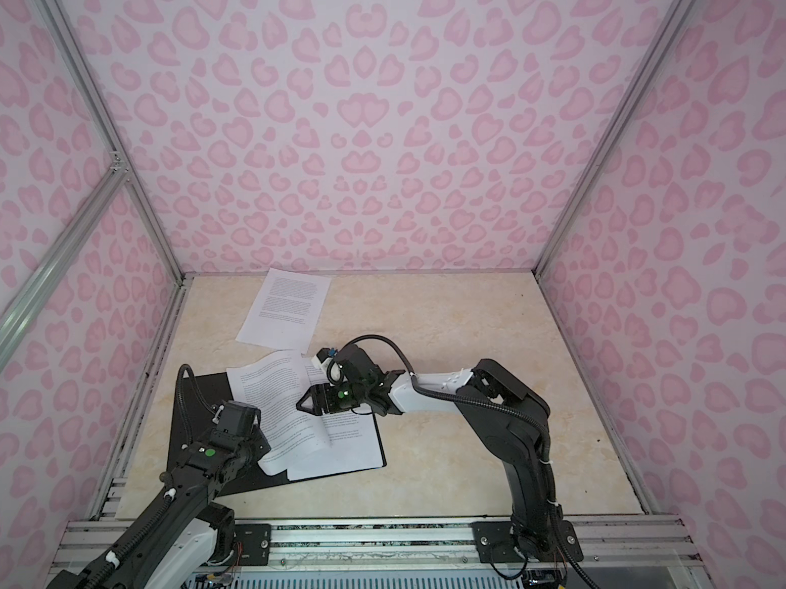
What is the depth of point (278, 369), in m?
0.980
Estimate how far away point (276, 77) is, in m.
0.839
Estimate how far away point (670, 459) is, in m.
0.802
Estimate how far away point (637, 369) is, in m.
0.892
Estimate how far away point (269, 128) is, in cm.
92.1
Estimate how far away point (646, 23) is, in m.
0.758
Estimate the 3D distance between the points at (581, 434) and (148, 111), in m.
1.268
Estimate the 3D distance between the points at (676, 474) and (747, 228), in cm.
50.4
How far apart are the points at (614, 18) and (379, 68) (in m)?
0.470
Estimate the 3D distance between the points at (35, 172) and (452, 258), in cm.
108.2
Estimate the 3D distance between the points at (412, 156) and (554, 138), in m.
0.346
